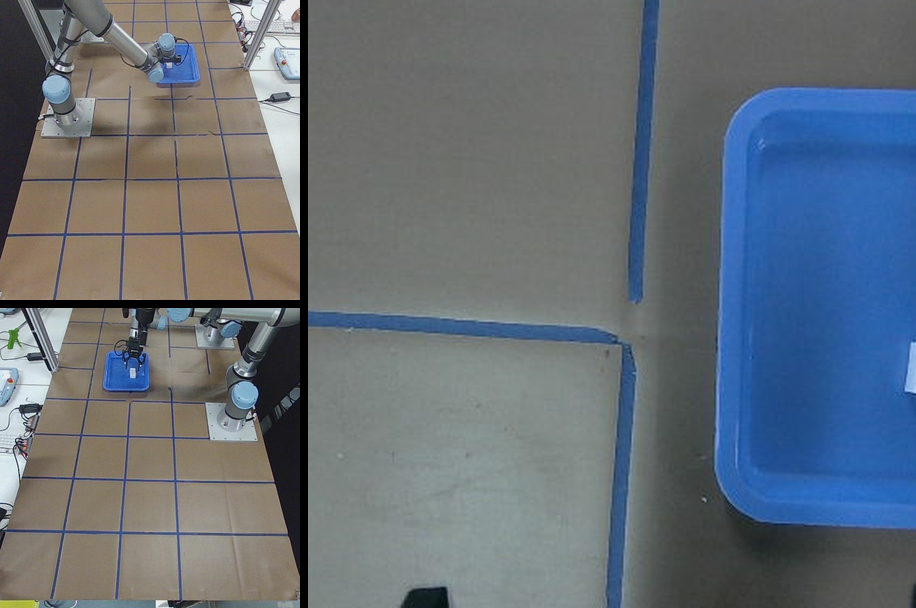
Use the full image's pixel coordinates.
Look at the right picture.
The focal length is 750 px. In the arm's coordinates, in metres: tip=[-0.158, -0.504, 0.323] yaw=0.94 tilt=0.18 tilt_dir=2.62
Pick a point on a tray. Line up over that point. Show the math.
Tray: at (833, 257)
Where the gripper would land: (661, 443)
Error right in the image ~ 0.114 m
Error up in the image ~ 0.118 m
Image right, in the arm's axes = (cos(yaw), sin(yaw)) = (cos(0.94), sin(0.94)) = (0.590, 0.808)
Image up, in the arm's axes = (-sin(yaw), cos(yaw)) = (-0.808, 0.590)
Move = error right * image right + error up * image up = 0.114 * (0.590, 0.808) + 0.118 * (-0.808, 0.590) = (-0.028, 0.162) m
New position = tip + move = (-0.158, -0.504) + (-0.028, 0.162) = (-0.186, -0.342) m
Distance to move = sqrt((-0.028)**2 + 0.162**2) = 0.164 m
Lined up already (within 0.02 m)? 0.164 >= 0.02, so no
